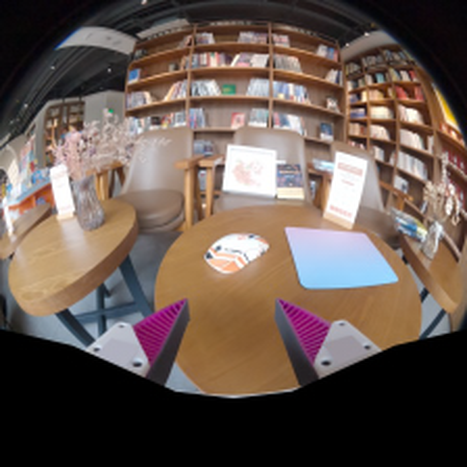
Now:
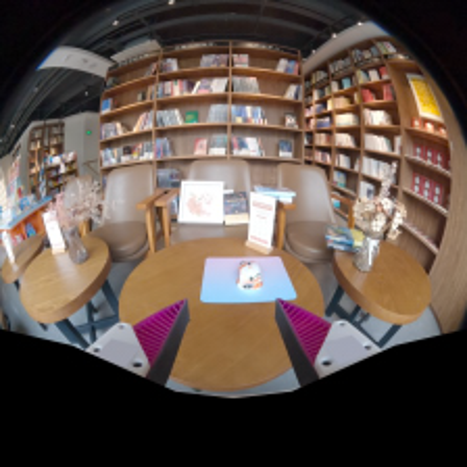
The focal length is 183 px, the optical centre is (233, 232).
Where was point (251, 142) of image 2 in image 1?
[292, 120]
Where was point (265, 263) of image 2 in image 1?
[353, 239]
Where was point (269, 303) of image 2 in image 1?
[378, 287]
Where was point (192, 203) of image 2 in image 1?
[240, 171]
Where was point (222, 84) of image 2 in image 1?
[262, 59]
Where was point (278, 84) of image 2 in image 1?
[317, 68]
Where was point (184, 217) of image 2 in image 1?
[229, 186]
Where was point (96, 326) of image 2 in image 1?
[108, 315]
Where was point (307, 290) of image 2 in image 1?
[401, 273]
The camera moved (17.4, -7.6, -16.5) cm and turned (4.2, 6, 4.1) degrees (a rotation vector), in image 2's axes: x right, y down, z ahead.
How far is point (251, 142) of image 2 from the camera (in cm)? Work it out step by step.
Same point in image 1: (292, 120)
Lens distortion: too large to triangulate
Depth by eye ≈ 184.2 cm
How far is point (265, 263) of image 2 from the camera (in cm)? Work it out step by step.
Same point in image 1: (353, 239)
Lens distortion: too large to triangulate
Depth by eye ≈ 60.7 cm
